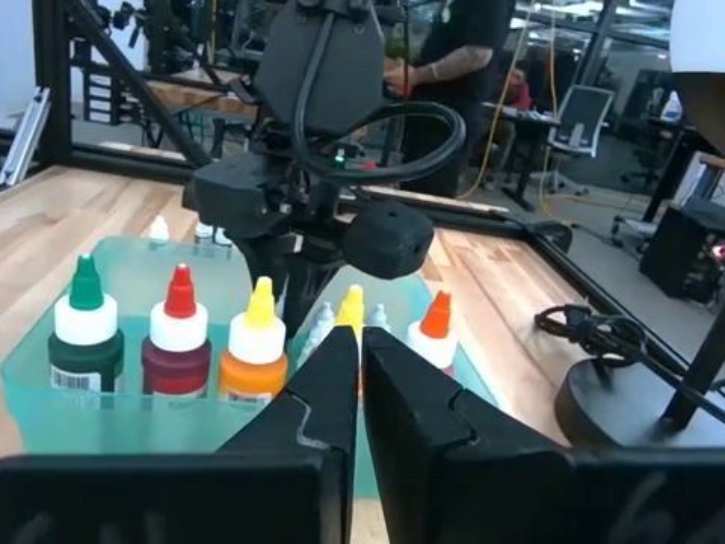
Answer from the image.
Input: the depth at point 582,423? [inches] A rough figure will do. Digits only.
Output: 14
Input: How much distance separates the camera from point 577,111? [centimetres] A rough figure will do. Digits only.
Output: 364
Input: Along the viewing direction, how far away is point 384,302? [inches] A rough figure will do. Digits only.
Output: 16
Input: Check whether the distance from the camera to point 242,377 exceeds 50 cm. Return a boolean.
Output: False
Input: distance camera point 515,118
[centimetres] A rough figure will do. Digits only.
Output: 353
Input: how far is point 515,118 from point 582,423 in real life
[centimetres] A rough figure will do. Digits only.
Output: 350
